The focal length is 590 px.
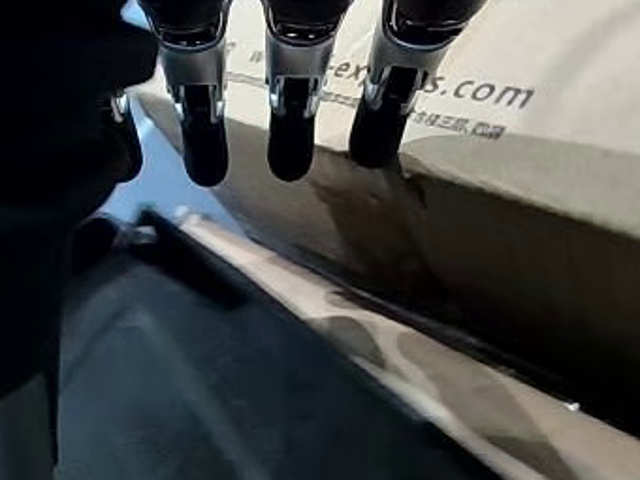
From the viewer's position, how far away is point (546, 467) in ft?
0.408

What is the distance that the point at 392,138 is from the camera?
0.480ft

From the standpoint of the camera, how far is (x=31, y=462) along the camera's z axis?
0.230ft

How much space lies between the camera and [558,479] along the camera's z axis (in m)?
0.122

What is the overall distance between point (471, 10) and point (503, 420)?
0.087 m

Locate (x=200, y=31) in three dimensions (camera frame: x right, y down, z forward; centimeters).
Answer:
(-2.3, -4.1, 11.7)

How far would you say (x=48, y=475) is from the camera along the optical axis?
7.5cm

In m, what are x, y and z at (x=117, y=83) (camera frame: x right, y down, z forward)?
(-0.021, -0.016, 0.060)

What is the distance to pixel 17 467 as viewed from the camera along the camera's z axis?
0.068 m

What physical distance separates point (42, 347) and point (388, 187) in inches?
4.52

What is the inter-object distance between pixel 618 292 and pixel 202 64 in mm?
102

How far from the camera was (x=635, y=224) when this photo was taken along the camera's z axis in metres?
0.116

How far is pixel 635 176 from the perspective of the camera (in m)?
0.121

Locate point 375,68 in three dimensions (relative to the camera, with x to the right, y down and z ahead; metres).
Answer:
(0.012, -0.037, 0.132)

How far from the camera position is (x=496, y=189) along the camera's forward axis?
0.136m
